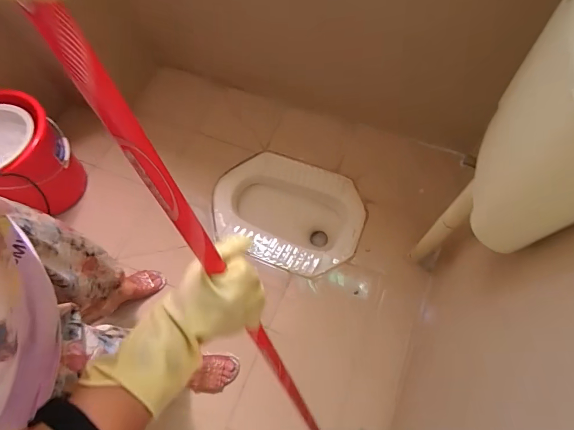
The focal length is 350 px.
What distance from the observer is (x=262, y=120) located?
144.8 cm

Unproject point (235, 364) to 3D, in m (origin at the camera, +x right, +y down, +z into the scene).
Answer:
(-0.157, 0.457, 1.078)

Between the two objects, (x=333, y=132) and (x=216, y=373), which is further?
(x=333, y=132)

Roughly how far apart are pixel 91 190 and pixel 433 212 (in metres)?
1.308

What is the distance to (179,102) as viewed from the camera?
1434mm

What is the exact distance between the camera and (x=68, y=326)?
20.91 inches

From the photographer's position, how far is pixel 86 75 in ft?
0.751

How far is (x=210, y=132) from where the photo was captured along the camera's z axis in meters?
1.427

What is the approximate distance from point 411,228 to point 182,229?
1062 millimetres

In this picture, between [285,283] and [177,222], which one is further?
[285,283]

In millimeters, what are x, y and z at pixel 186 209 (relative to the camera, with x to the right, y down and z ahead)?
(-91, -5, 321)

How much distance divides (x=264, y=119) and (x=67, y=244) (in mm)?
978

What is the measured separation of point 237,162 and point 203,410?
867mm

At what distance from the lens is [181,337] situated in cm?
36.2

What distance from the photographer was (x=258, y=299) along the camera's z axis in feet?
1.302

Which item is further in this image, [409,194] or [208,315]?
[409,194]

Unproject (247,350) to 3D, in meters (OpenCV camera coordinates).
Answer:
(-0.123, 0.419, 1.096)

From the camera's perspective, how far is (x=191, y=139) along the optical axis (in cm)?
141.6

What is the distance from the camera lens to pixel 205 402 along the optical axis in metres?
1.051

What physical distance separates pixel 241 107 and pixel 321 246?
655 mm

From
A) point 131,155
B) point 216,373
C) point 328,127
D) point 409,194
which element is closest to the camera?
point 131,155

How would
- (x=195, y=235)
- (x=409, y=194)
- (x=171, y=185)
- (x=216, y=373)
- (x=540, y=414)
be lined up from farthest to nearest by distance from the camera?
(x=409, y=194) → (x=216, y=373) → (x=540, y=414) → (x=195, y=235) → (x=171, y=185)

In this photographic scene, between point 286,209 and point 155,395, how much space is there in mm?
1110
